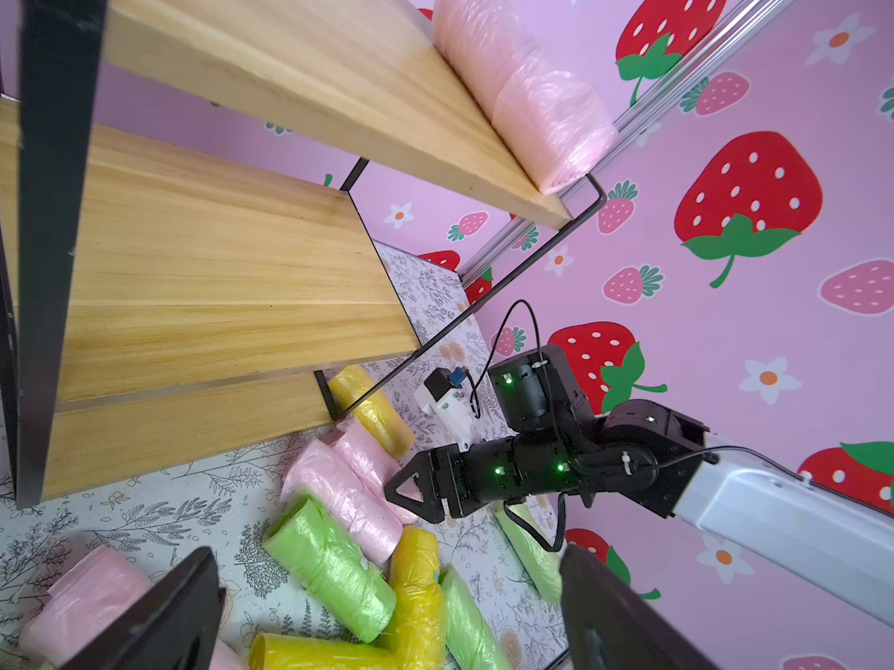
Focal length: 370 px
To move the green roll at x=307, y=540 toward the middle of the image, do I slide it right or left?
Answer:
right
If the green roll at x=307, y=540 swapped spots with whatever lies at the centre of the frame, would the centre item head left or right?
Answer:
left
If the pink roll at x=542, y=105 were shoved sideways into the yellow plastic roll at x=352, y=382, which side of the pink roll at x=542, y=105 would take the hit, left or right, as the camera sees it?
Answer:
left
To stretch a string straight from the camera to one object, which needs the shorter string, the green roll at x=307, y=540 or the pink roll at x=542, y=105?
Answer:
the pink roll
Would shifting the gripper slightly leftward, as seen by the camera, bring it nearer to the yellow plastic roll at x=352, y=382?
Answer:
yes
Is it false that the yellow plastic roll at x=352, y=382 is closer to the camera than the pink roll at x=542, y=105?
Answer:
yes
